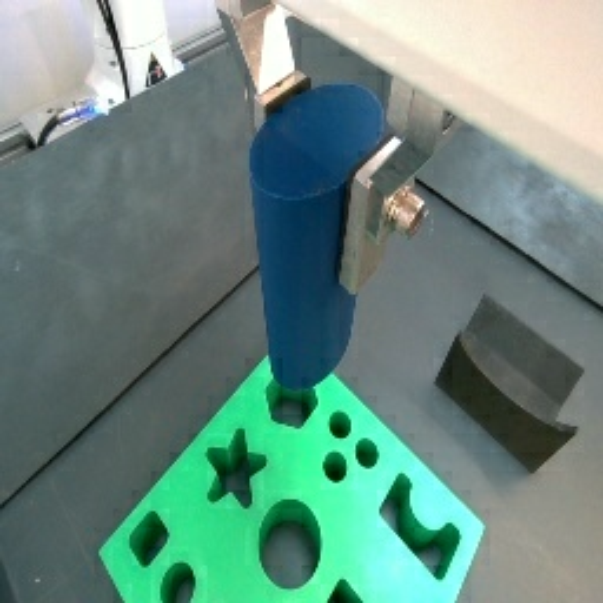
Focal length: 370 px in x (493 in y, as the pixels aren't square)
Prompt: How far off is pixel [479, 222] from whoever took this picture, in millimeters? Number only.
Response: 579

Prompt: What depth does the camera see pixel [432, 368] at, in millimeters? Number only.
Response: 449

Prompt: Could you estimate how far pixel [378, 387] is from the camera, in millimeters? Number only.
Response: 435

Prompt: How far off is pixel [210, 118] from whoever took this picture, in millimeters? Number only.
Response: 464

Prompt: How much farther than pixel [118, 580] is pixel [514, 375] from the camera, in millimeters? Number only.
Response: 136

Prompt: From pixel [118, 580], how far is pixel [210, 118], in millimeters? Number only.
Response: 384

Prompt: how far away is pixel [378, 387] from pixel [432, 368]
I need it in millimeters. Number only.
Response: 73

